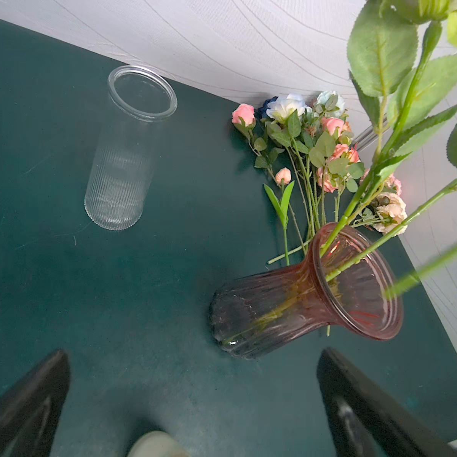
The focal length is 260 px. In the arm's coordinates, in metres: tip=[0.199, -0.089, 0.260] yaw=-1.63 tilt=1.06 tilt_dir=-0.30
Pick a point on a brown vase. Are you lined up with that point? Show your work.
Brown vase: pixel (271, 307)
Spot straight below the gripper: (103, 381)
Offset right in the picture ≈ 0.147 m
Offset up in the picture ≈ 0.060 m
Picture right, in the arm's axes = (cos(yaw), sin(yaw)) = (cos(-1.63), sin(-1.63)) = (-0.059, -0.998)
Picture up, in the arm's axes = (-sin(yaw), cos(yaw)) = (0.998, -0.059)
Move = offset right × picture right + offset up × picture up = 0.147 × (-0.059, -0.998) + 0.060 × (0.998, -0.059) = (0.051, -0.150) m
New position = tip + move = (0.199, -0.089) + (0.051, -0.150) = (0.250, -0.239) m
Length of the move = √(0.051² + (-0.150)²) = 0.158 m
Lined up (within 0.02 m)? 0.158 ≥ 0.02, so no
